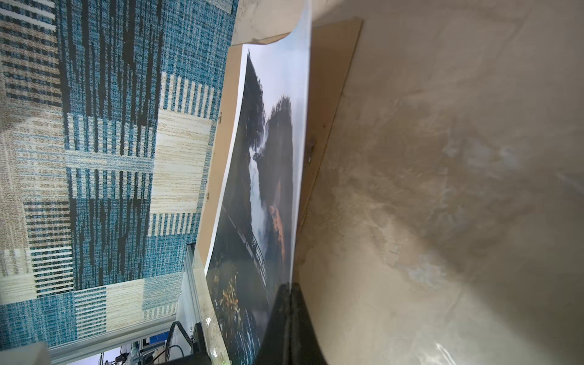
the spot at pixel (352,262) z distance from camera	0.14m
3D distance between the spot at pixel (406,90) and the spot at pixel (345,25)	0.08m
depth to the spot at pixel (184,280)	0.61m
